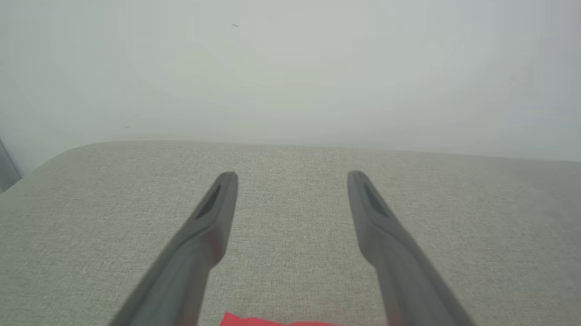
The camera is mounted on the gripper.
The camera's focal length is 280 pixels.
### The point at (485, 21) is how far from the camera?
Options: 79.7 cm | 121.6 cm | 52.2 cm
52.2 cm

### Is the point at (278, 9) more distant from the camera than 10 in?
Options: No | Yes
Yes

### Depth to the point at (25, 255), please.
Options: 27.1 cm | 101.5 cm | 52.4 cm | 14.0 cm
27.1 cm

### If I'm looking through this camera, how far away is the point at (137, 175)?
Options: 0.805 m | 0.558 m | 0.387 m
0.387 m

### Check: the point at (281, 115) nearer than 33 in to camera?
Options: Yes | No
Yes

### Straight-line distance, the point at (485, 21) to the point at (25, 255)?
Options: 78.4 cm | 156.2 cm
78.4 cm

